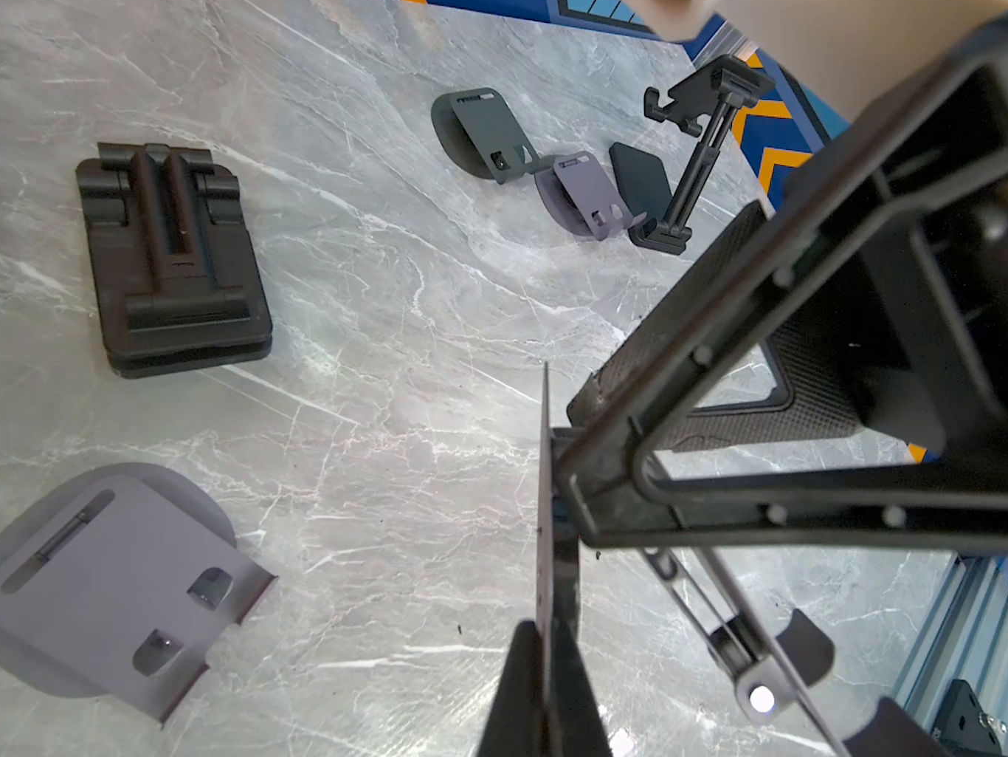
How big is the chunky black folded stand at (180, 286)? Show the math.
Physical size ~ 11.2 cm
Edge pixels: (156, 143), (194, 368)
Size in pixels = sqrt((194 - 156)**2 + (368 - 143)**2) = 228 px
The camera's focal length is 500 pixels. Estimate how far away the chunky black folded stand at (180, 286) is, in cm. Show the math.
Depth = focal length * physical size / size in pixels = 500 * 11.2 / 228 = 24.6 cm
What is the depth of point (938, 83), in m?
0.066
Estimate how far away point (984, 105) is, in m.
0.065
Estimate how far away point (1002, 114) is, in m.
0.064
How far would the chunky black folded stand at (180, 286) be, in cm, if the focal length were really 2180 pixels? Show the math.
Depth = focal length * physical size / size in pixels = 2180 * 11.2 / 228 = 107.1 cm
